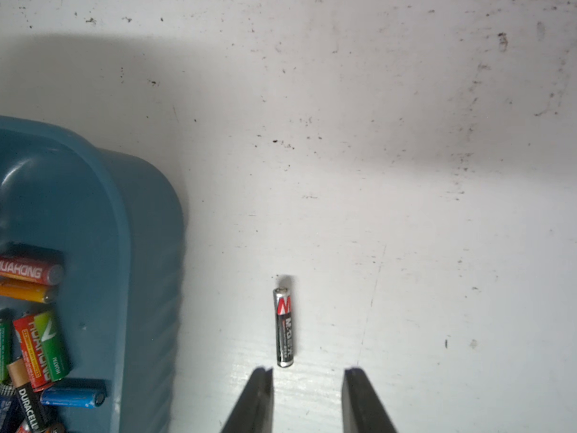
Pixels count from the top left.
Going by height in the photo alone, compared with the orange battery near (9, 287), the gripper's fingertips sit lower.
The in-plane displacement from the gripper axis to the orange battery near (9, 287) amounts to 19.7 centimeters to the left and 5.5 centimeters down.
